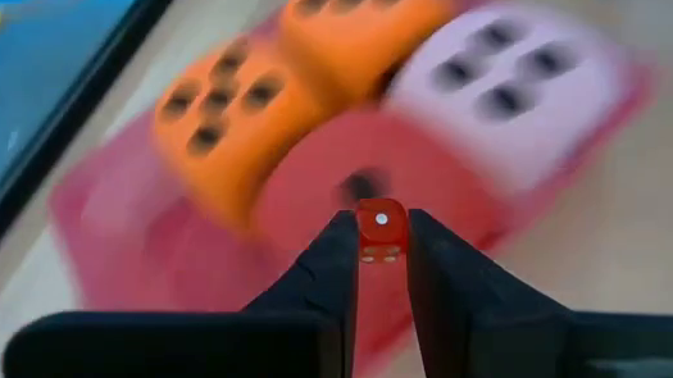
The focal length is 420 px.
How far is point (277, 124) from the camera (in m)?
0.205
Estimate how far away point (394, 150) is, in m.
0.174
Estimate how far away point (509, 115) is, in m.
0.177
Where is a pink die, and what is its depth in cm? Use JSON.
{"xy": [510, 83], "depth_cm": 18.5}
